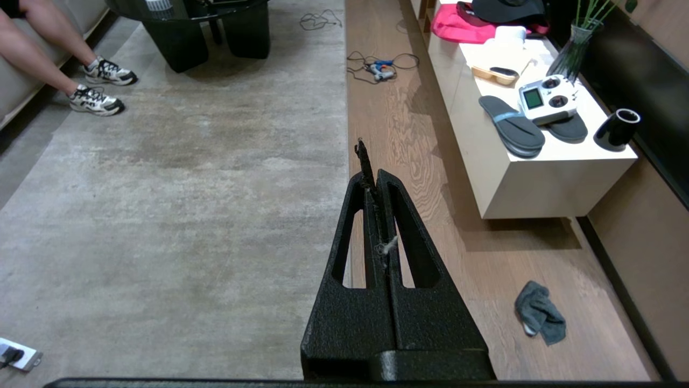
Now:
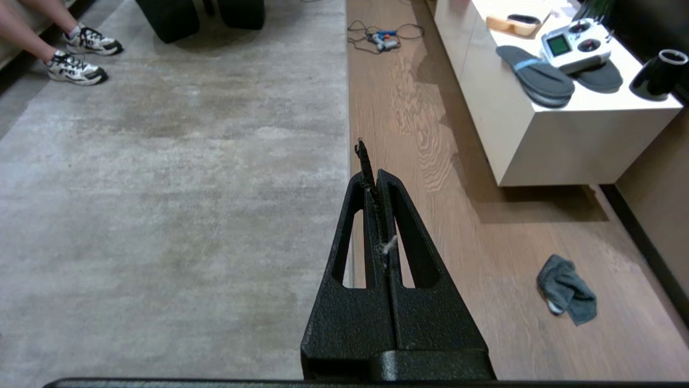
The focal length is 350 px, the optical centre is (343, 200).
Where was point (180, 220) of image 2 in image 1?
[196, 248]
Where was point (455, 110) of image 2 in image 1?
[445, 141]
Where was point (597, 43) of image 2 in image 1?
[565, 99]
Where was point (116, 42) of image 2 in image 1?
[131, 73]
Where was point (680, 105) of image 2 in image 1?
[636, 156]
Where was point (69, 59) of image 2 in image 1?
[90, 92]
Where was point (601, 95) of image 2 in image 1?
[569, 145]
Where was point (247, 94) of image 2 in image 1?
[255, 125]
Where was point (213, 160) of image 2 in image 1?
[225, 190]
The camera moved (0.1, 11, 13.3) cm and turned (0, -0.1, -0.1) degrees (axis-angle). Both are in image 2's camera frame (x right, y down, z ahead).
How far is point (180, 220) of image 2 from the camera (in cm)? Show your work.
Same point in image 1: (196, 248)
Lens distortion: small
Without the rotation = (196, 248) rotated by (0, 0.1, 0.1) degrees = (197, 248)
Parallax in y = 248 - 220 = 28 px
Pixels from centre = 248 - 200 = 48 px
Depth = (focal length * move down - pixels from centre * move ahead) / parallax = (350 * 11 - 48 * 13.3) / 28 = (3850 - 638.4) / 28 = 3211.6 / 28 = 114.7 cm
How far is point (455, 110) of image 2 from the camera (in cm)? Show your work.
Same point in image 1: (445, 141)
Lens distortion: small
Without the rotation = (445, 141) rotated by (0, 0.1, 0.1) degrees = (446, 141)
Parallax in y = 141 - 110 = 31 px
Pixels from centre = 141 - 200 = -59 px
Depth = (focal length * move down - pixels from centre * move ahead) / parallax = (350 * 11 - (-59) * 13.3) / 31 = (3850 - (-784.7)) / 31 = 4634.7 / 31 = 149.5 cm
